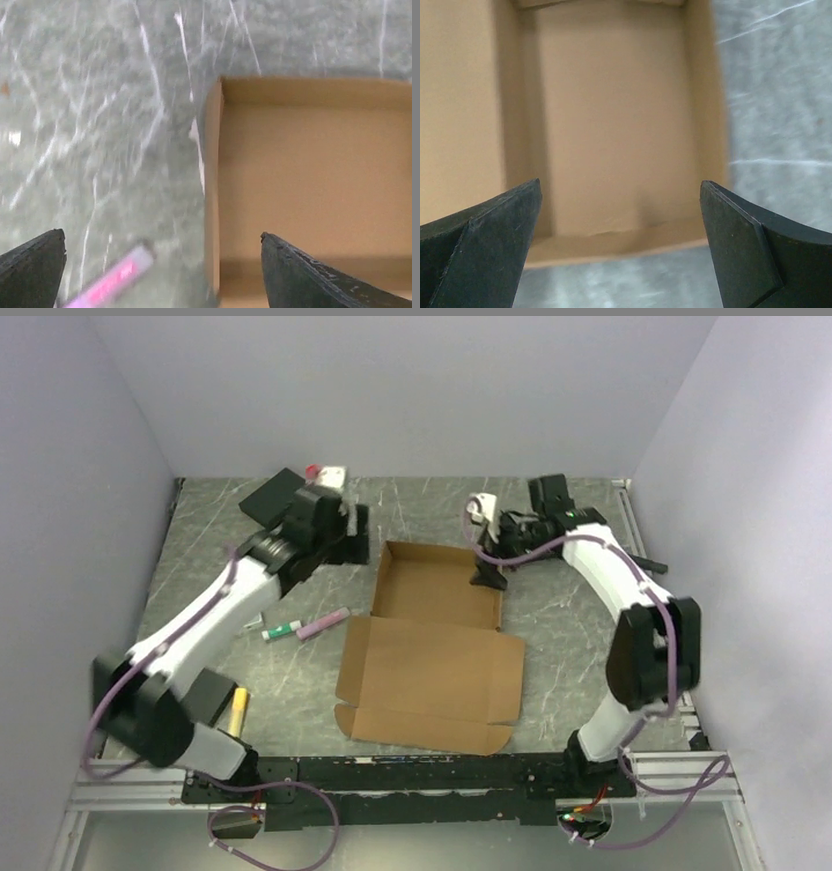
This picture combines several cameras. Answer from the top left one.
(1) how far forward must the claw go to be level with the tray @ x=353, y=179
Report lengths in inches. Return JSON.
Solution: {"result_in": 6.7}
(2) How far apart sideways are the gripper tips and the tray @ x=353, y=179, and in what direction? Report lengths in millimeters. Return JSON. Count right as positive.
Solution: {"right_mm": 192}
